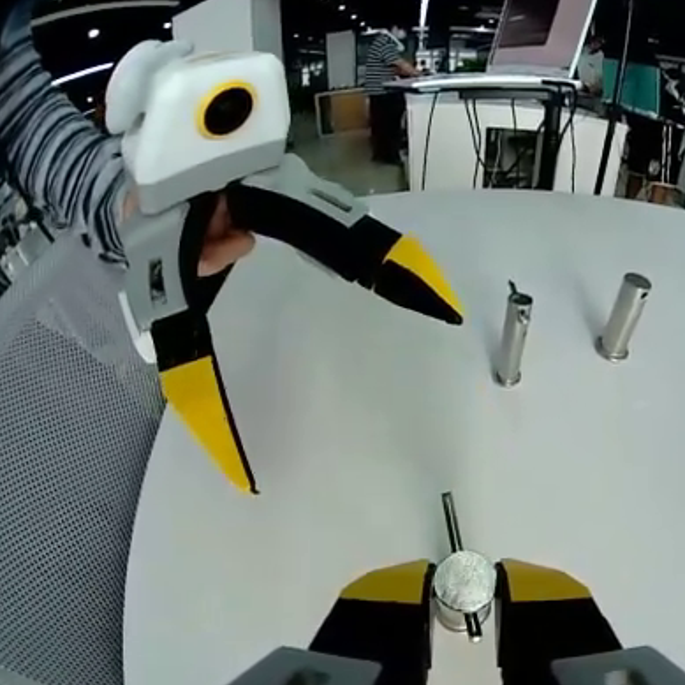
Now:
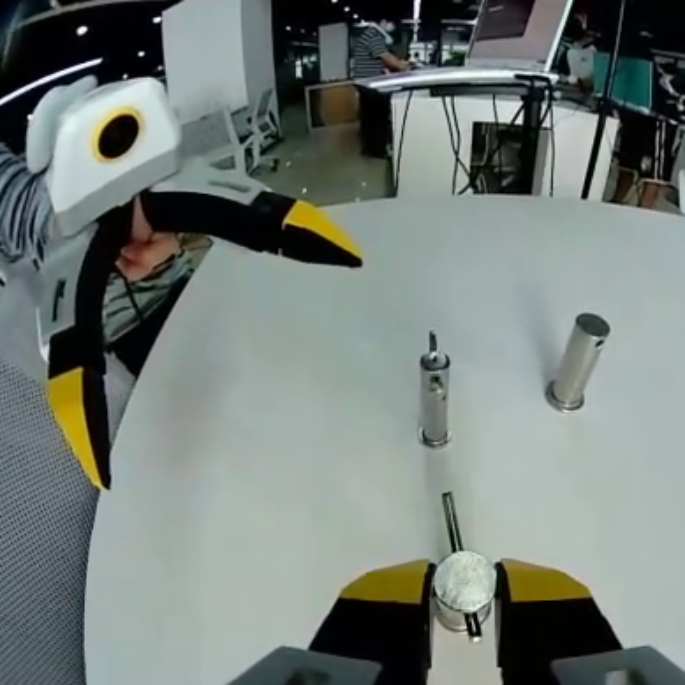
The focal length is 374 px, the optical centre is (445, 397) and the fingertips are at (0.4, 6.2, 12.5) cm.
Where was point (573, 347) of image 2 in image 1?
[621, 303]
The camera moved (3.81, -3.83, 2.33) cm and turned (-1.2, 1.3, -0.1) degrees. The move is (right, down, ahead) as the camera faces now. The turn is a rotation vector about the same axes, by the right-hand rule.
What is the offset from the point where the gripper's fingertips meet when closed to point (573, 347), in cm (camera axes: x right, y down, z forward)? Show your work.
Match in image 1: (621, 303)
Lens distortion: too large to triangulate
Estimated depth ≈ 19.7 cm
Right of the camera ≈ 7.1 cm
Down from the camera ≈ -2.8 cm
From the fingertips = (right, down, depth) - fingertips = (7.1, -2.8, 19.7) - (0.4, 6.2, 12.5) = (6.7, -9.0, 7.2) cm
If I closed now, would that point be between the fingertips? no
